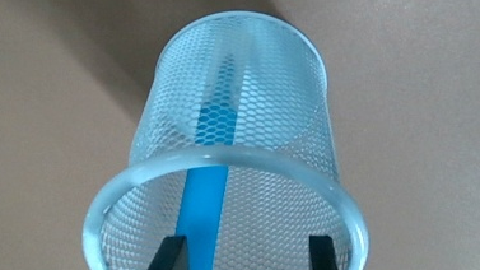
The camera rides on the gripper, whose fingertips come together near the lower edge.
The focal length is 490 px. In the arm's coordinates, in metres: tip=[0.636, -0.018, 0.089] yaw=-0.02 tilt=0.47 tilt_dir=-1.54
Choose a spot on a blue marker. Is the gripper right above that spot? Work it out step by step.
Blue marker: pixel (201, 214)
Spot straight below the gripper: (249, 103)
Offset right in the image ≈ -0.015 m
Offset up in the image ≈ 0.010 m, after correcting for the viewing angle (in raw pixels, the point is below the landing spot)
Image right, in the arm's axes = (cos(yaw), sin(yaw)) = (cos(-0.02), sin(-0.02)) = (1.000, -0.020)
Image up, in the arm's axes = (-sin(yaw), cos(yaw)) = (0.020, 1.000)
Move = offset right × image right + offset up × image up = -0.015 × (1.000, -0.020) + 0.010 × (0.020, 1.000) = (-0.015, 0.010) m
Target = tip + move = (0.636, -0.018) + (-0.015, 0.010) = (0.621, -0.008) m
Distance to move = √((-0.015)² + 0.010²) = 0.018 m
Lined up (within 0.02 m)? 0.018 < 0.02, so yes
